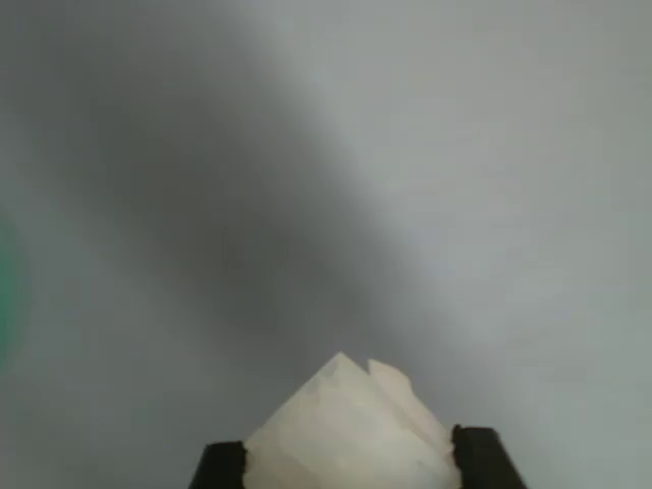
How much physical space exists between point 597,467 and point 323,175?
0.434 feet

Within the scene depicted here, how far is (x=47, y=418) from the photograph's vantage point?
0.650 ft

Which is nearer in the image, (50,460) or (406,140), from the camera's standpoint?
(406,140)

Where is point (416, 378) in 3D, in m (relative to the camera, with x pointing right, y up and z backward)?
(0.028, -0.042, -0.197)

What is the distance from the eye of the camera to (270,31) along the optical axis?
168 millimetres

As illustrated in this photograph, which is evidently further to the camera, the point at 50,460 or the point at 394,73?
the point at 50,460

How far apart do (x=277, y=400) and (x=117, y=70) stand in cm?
10.9

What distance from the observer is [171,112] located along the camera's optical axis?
0.173 metres

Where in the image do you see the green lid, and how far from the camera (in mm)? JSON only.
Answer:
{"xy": [4, 295], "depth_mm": 184}

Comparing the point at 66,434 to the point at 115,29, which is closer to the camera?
the point at 115,29

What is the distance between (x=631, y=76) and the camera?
0.570ft

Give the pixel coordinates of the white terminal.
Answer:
(351,433)

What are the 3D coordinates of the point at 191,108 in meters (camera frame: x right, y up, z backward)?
(-0.038, 0.038, -0.173)

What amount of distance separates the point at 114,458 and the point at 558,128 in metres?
0.171

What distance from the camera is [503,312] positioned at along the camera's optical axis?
0.191 m

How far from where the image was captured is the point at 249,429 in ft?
0.658

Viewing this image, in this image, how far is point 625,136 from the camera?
17.8 centimetres

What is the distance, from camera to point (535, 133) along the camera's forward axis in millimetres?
177
